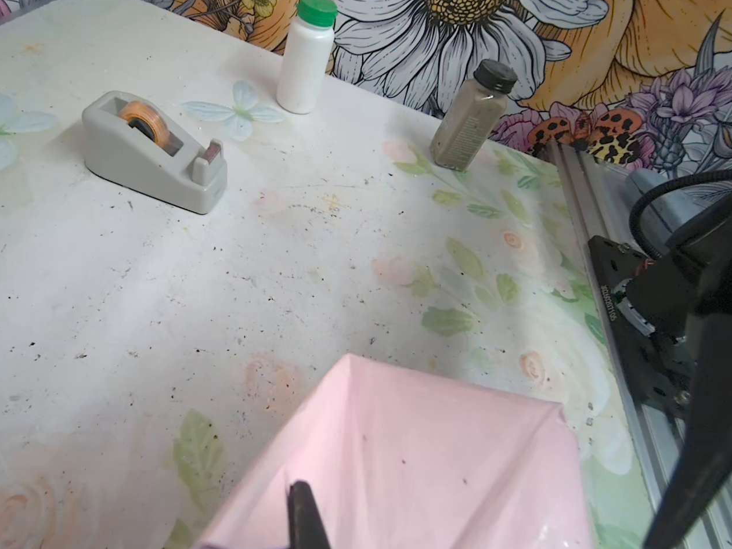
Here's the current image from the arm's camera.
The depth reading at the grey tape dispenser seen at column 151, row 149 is 0.29 metres.
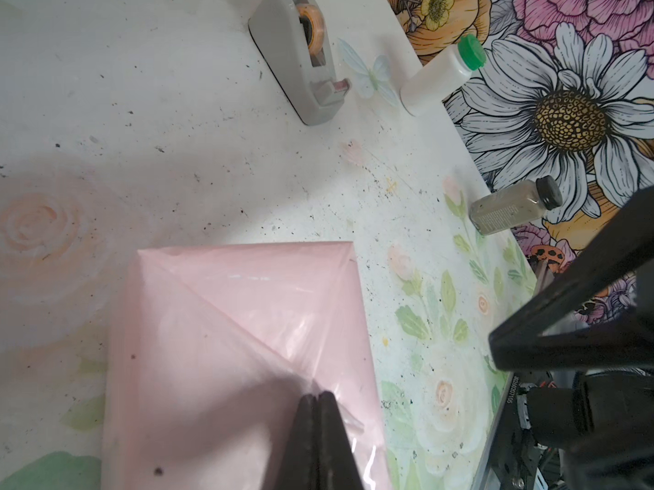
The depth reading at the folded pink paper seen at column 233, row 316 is 0.09 metres.
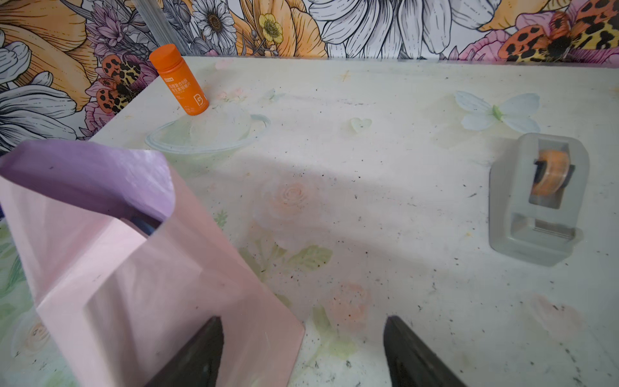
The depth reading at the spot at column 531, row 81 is 0.33 metres.
